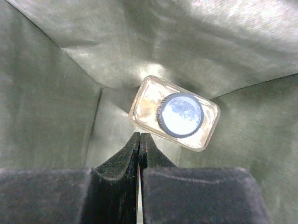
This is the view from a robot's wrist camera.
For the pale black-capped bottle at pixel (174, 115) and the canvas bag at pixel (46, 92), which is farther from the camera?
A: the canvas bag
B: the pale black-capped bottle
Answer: A
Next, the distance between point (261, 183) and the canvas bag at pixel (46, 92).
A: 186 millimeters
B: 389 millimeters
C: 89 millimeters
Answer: A
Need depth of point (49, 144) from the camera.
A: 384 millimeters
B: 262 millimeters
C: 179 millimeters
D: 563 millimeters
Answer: C
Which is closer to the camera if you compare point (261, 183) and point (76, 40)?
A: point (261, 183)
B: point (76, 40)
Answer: A
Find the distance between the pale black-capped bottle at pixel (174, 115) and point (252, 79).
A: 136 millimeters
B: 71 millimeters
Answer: B
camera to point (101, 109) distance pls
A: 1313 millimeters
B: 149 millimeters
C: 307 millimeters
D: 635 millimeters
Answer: C
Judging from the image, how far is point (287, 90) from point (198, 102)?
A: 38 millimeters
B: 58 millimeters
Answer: B
